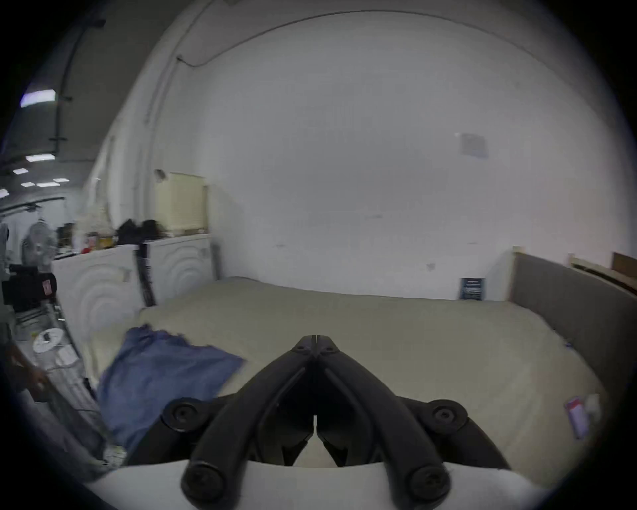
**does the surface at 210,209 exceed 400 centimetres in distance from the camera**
nope

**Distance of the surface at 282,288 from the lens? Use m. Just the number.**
1.217

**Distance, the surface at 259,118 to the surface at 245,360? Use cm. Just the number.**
157.8

